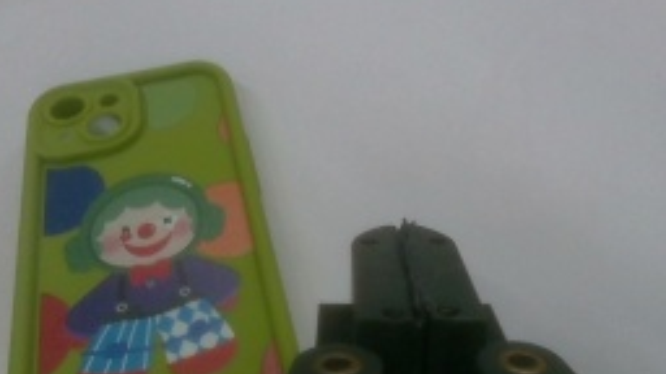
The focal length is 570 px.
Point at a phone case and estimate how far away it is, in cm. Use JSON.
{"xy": [154, 338], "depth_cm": 15.3}
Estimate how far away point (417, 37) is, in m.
0.25
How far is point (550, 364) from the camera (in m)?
0.07
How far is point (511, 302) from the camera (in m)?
0.17
